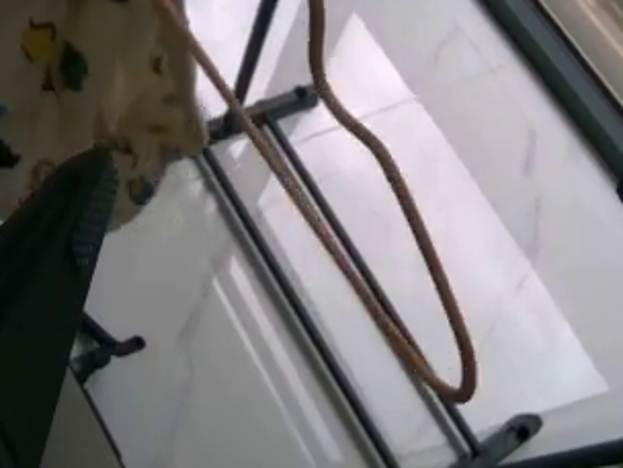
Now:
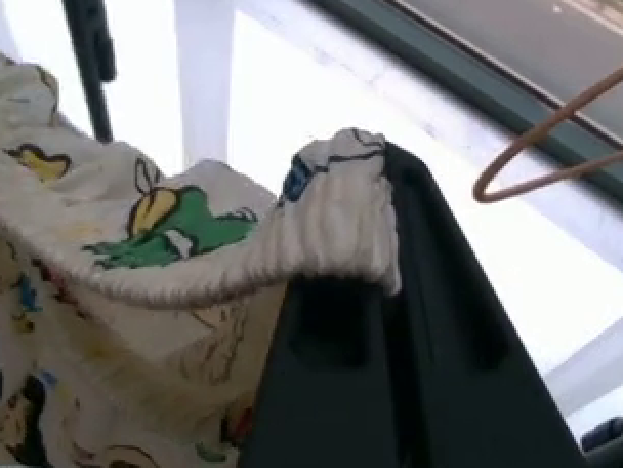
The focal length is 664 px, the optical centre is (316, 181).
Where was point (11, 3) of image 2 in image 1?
out of view
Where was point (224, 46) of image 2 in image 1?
out of view
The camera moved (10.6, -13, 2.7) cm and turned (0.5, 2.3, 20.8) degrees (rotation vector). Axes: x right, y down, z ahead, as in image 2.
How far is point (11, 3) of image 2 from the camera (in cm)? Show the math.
In image 1: out of view, so can't triangulate
Estimated depth ~ 142.5 cm
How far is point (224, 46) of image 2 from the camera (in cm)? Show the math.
In image 1: out of view, so can't triangulate
Estimated depth ~ 144.1 cm
